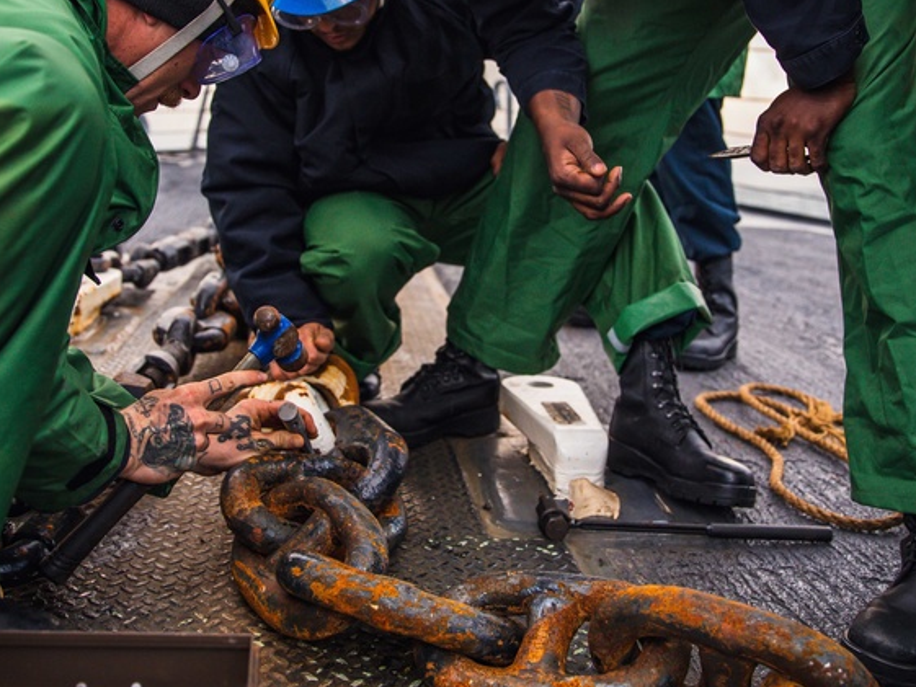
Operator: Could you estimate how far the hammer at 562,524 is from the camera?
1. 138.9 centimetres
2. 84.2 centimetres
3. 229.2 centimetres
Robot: 1
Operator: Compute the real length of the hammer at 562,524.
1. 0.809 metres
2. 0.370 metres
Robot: 2
